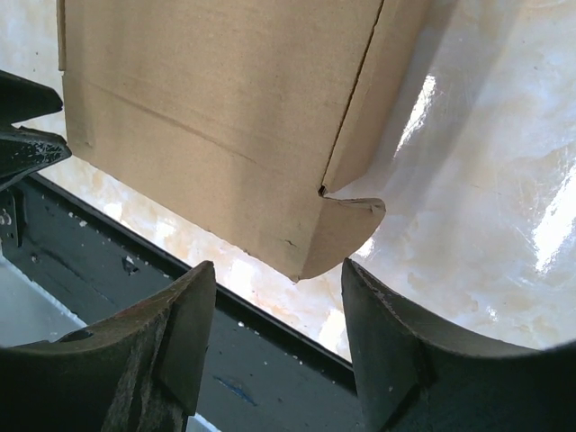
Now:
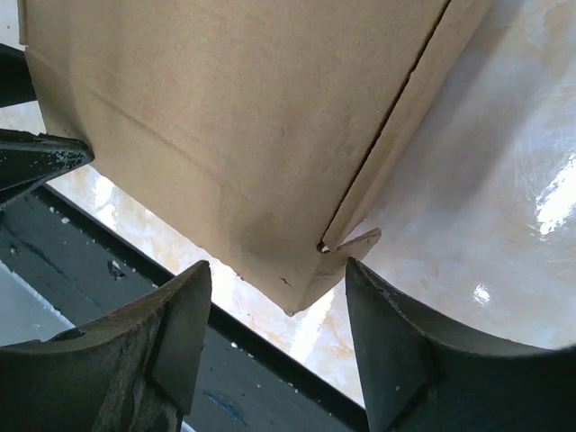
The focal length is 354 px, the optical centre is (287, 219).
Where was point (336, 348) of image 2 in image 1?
[333, 313]
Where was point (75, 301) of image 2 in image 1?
[91, 302]
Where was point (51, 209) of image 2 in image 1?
[70, 214]
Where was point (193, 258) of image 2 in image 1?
[200, 244]
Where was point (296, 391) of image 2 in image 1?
[301, 363]
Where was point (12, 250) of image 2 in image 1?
[32, 258]
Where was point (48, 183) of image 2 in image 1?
[67, 189]
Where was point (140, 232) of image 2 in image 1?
[152, 225]
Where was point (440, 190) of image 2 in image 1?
[411, 148]
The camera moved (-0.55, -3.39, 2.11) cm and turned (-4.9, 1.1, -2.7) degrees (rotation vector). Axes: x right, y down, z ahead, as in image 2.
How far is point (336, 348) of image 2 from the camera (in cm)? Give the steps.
Match in image 1: (333, 313)
Lens distortion: small
Corrected for the turn = (333, 313) rotated by (4.9, -1.1, 2.7) degrees = (322, 283)
Disparity in y = 283 − 348 = -65 px
Pixels from centre = 283 − 219 = 64 px
Depth = (focal length × move down − pixels from centre × move ahead) / disparity = (354 × (-3.39) − 64 × 2.11) / (-65) = (-1200.06 − 135.04) / (-65) = -1335.1 / (-65) = 20.5 cm
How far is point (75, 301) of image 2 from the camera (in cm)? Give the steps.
Match in image 1: (91, 302)
Lens distortion: small
Corrected for the turn = (91, 302) rotated by (4.9, -1.1, 2.7) degrees = (82, 262)
Disparity in y = 262 − 301 = -39 px
Pixels from centre = 262 − 219 = 43 px
Depth = (focal length × move down − pixels from centre × move ahead) / disparity = (354 × (-3.39) − 43 × 2.11) / (-39) = (-1200.06 − 90.73) / (-39) = -1290.79 / (-39) = 33.1 cm
